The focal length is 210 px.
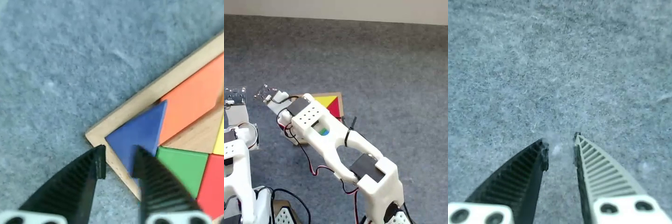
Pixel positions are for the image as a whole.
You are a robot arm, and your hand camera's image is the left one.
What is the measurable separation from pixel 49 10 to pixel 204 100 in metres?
0.11

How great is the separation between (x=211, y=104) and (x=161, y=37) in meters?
0.05

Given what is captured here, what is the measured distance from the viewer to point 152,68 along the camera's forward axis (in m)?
0.14

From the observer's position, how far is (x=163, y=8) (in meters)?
0.13

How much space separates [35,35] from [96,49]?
0.123 feet

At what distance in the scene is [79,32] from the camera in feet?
0.43

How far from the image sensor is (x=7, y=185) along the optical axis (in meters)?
0.16

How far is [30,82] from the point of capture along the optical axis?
0.14m

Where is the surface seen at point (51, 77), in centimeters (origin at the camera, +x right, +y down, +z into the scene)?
(-3.9, -2.2, 13.9)

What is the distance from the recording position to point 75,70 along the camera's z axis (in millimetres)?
137

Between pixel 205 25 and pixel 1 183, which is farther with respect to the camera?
pixel 1 183

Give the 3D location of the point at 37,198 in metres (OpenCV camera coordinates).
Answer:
(-0.029, 0.034, 0.084)

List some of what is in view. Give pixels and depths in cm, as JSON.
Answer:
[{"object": "blue triangle", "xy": [139, 133], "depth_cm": 13.8}, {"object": "tray", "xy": [161, 90], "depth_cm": 13.3}]

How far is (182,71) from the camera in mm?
129

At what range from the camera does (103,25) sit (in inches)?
5.11

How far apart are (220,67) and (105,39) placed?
74mm

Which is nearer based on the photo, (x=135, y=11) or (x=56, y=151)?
(x=135, y=11)
